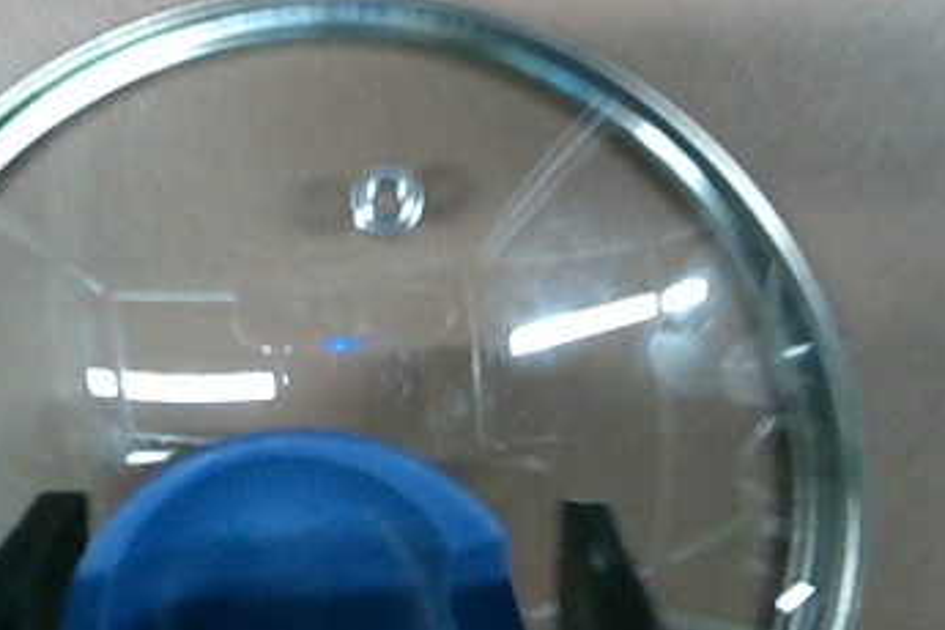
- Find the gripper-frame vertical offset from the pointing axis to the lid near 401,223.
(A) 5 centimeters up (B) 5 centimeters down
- (A) 5 centimeters up
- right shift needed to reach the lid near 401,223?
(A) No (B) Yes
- (B) Yes
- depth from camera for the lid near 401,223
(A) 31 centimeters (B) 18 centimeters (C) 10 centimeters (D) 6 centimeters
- (B) 18 centimeters
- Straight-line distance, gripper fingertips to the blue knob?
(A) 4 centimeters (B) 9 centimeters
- (A) 4 centimeters
